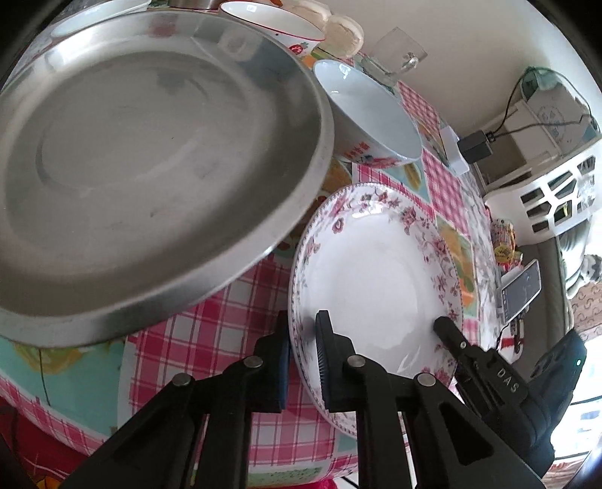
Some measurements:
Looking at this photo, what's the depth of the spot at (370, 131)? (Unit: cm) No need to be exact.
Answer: Estimated at 18 cm.
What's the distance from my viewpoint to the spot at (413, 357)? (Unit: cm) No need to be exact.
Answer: 16 cm.
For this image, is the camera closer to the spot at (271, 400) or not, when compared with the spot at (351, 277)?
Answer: yes
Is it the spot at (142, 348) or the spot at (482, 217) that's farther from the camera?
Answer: The spot at (482, 217) is farther.
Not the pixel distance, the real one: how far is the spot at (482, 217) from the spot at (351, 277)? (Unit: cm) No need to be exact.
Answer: Somewhere around 43 cm.
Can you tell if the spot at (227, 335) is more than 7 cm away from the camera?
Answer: yes
